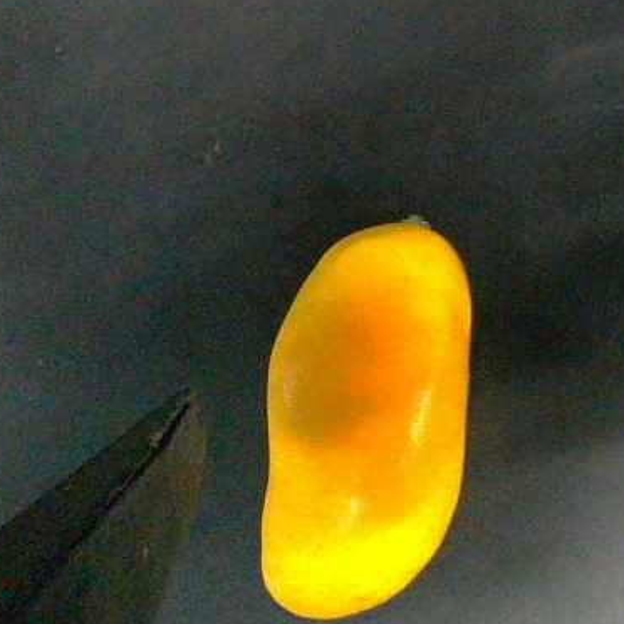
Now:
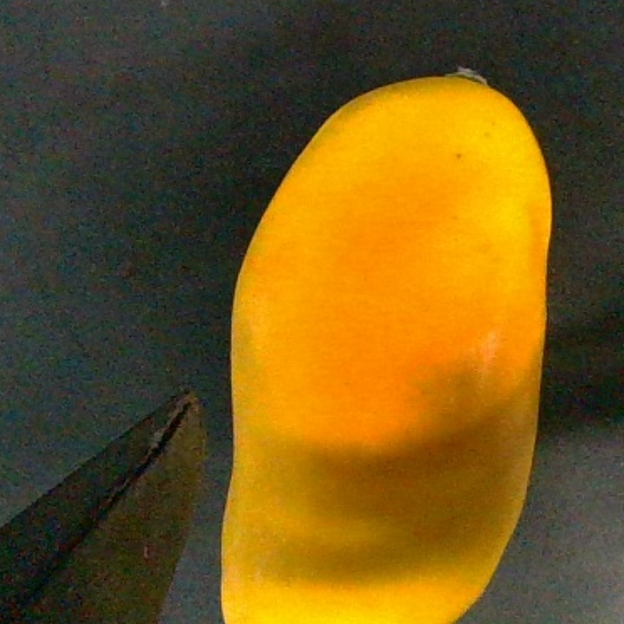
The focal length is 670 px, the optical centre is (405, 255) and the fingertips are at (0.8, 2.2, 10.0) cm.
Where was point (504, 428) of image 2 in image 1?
[439, 445]
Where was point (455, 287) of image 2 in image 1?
[406, 360]
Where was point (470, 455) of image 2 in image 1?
[418, 462]
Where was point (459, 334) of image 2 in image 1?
[410, 389]
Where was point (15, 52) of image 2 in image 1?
[100, 198]
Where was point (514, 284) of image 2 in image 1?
[443, 356]
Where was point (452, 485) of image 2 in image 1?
[408, 482]
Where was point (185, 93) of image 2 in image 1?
[224, 224]
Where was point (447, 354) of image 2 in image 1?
[402, 402]
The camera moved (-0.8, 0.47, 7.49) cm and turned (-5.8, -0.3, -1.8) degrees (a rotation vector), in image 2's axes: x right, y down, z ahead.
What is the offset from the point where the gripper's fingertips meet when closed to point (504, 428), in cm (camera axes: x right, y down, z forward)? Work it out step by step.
Match in image 1: (439, 445)
Lens distortion: small
Without the rotation = (439, 445) rotated by (5.8, 0.3, 1.8) degrees = (437, 375)
Parallax in x = 437 - 504 = -67 px
Pixels from centre = 437 - 405 = 32 px
Depth = (focal length * move right - pixels from centre * move ahead) / parallax = (670 * (-0.8) - 32 * 7.49) / (-67) = (-536 - 239.68) / (-67) = -775.68 / (-67) = 11.6 cm
Right of the camera = (x - centre x) * depth / focal length = (504 - 405) * 11.6 / 670 = 1.7 cm
Down from the camera = (y - centre y) * depth / focal length = (428 - 255) * 11.6 / 670 = 3.0 cm
Offset = (right, down, depth) - fingertips = (1.7, 3.0, 11.6) - (0.8, 2.2, 10.0) = (0.9, 0.8, 1.6) cm
Between the fingers? maybe
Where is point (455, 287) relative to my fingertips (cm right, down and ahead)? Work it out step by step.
Match in image 1: (406, 360)
Lens distortion: small
Without the rotation = (406, 360) rotated by (5.8, 0.3, 1.8) degrees = (407, 291)
Parallax in x = 407 - 455 = -48 px
Pixels from centre = 407 - 405 = 2 px
Depth = (focal length * move right - pixels from centre * move ahead) / parallax = (670 * (-0.8) - 2 * 7.49) / (-48) = (-536 - 14.98) / (-48) = -550.98 / (-48) = 11.5 cm
Right of the camera = (x - centre x) * depth / focal length = (455 - 405) * 11.5 / 670 = 0.9 cm
Down from the camera = (y - centre y) * depth / focal length = (287 - 255) * 11.5 / 670 = 0.5 cm
Offset = (right, down, depth) - fingertips = (0.9, 0.5, 11.5) - (0.8, 2.2, 10.0) = (0.1, -1.7, 1.5) cm
Between the fingers? no
